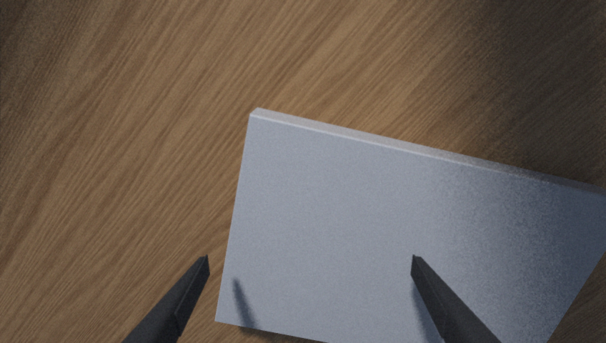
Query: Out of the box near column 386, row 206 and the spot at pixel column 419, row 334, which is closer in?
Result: the box near column 386, row 206
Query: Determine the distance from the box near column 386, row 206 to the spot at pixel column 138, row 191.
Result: roughly 141 mm
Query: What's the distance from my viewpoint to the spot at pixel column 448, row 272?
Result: roughly 170 mm
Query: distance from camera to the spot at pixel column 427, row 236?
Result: roughly 163 mm
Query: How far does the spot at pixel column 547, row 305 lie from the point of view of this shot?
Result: roughly 176 mm
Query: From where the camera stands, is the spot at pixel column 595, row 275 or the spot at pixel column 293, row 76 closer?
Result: the spot at pixel column 293, row 76
